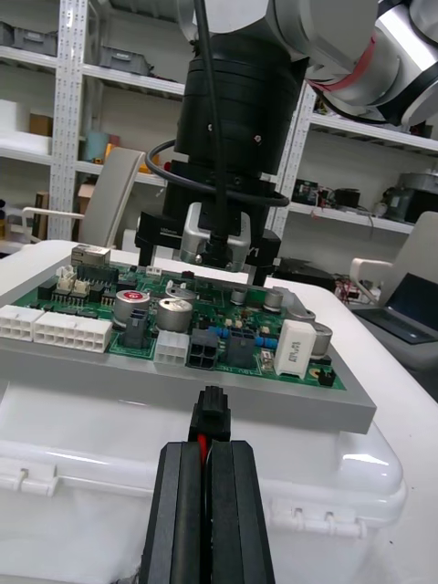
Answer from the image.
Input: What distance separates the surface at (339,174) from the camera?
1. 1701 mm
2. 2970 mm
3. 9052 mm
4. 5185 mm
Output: 2
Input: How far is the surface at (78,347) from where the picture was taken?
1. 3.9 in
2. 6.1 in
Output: 2
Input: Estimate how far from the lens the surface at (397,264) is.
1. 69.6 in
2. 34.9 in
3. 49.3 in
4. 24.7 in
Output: 1
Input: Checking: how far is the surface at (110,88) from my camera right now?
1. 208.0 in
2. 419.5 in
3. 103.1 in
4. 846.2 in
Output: 3
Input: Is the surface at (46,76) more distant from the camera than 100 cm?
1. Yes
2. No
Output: 1
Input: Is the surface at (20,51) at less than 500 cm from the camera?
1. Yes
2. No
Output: 1
